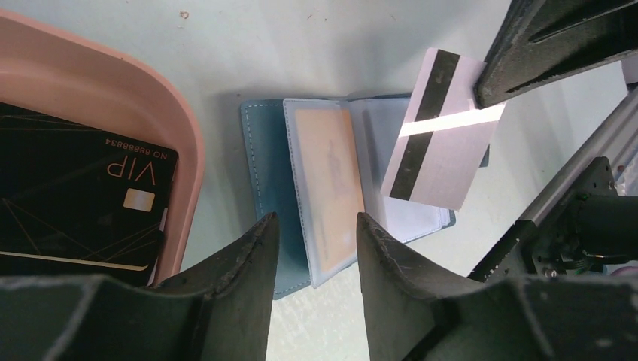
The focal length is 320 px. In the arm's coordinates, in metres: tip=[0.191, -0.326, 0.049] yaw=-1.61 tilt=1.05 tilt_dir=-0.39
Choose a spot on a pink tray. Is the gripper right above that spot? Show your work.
Pink tray: at (69, 78)
Spot straight below the gripper: (304, 219)
Offset right in the image ≈ -0.098 m
Offset up in the image ≈ 0.059 m
Image right, in the arm's axes = (cos(yaw), sin(yaw)) = (cos(-1.61), sin(-1.61)) = (-0.039, -0.999)
Image up, in the arm's axes = (-sin(yaw), cos(yaw)) = (0.999, -0.039)
Move = offset right · image right + offset up · image up = -0.098 · (-0.039, -0.999) + 0.059 · (0.999, -0.039) = (0.063, 0.096) m
Target = tip + move = (0.191, -0.326) + (0.063, 0.096) = (0.254, -0.230) m
Length of the move = √(0.063² + 0.096²) = 0.115 m
Lined up (within 0.02 m)? 0.115 ≥ 0.02, so no
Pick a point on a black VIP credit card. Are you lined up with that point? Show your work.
Black VIP credit card: at (87, 177)
Spot straight below the gripper: (304, 219)
Offset right in the image ≈ -0.091 m
Offset up in the image ≈ 0.019 m
Image right, in the arm's axes = (cos(yaw), sin(yaw)) = (cos(-1.61), sin(-1.61)) = (-0.039, -0.999)
Image up, in the arm's axes = (-sin(yaw), cos(yaw)) = (0.999, -0.039)
Move = offset right · image right + offset up · image up = -0.091 · (-0.039, -0.999) + 0.019 · (0.999, -0.039) = (0.023, 0.090) m
Target = tip + move = (0.191, -0.326) + (0.023, 0.090) = (0.214, -0.236) m
Length of the move = √(0.023² + 0.090²) = 0.093 m
Lined up (within 0.02 m)? 0.093 ≥ 0.02, so no
